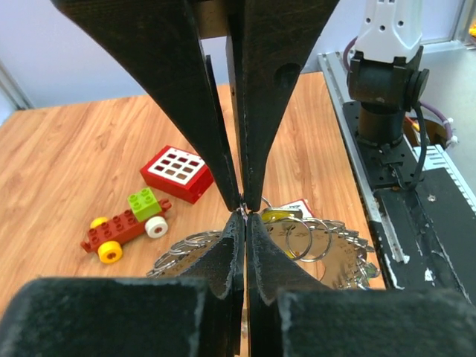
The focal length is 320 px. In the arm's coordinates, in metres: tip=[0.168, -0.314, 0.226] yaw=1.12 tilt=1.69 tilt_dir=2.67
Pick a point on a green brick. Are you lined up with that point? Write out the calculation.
Green brick: pixel (144, 204)
Where the gripper would land, going straight down: (246, 219)
Error right in the image ≈ -0.164 m
Error up in the image ≈ 0.177 m
Image right, in the arm's axes = (cos(yaw), sin(yaw)) = (cos(1.12), sin(1.12)) = (0.436, 0.900)
Image up, in the arm's axes = (-sin(yaw), cos(yaw)) = (-0.900, 0.436)
Move = error right × image right + error up × image up = -0.164 × (0.436, 0.900) + 0.177 × (-0.900, 0.436) = (-0.231, -0.070) m
Target = tip + move = (0.168, -0.314) + (-0.231, -0.070) = (-0.063, -0.384) m
Distance to move = √((-0.231)² + (-0.070)²) = 0.241 m
Lined up (within 0.02 m)? 0.241 ≥ 0.02, so no
